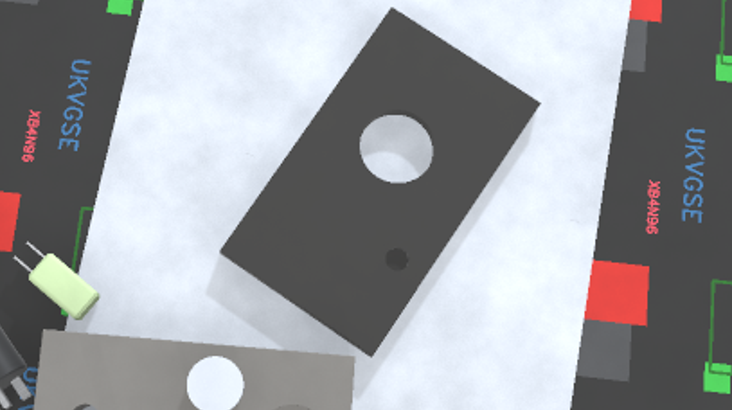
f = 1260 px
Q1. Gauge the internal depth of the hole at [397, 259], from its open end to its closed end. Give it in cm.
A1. 0.5

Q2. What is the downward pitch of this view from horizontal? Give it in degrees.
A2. 78

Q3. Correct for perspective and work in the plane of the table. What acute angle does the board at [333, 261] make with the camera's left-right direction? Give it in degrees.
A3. 56

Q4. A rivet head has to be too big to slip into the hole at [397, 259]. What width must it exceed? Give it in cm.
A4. 1.6

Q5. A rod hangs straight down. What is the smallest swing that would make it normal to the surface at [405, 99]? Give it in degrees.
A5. 1

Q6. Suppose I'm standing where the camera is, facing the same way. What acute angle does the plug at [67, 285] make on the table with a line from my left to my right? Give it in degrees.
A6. 39

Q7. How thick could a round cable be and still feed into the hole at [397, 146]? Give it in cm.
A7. 5.1

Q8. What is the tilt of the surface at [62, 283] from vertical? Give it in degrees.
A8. 90

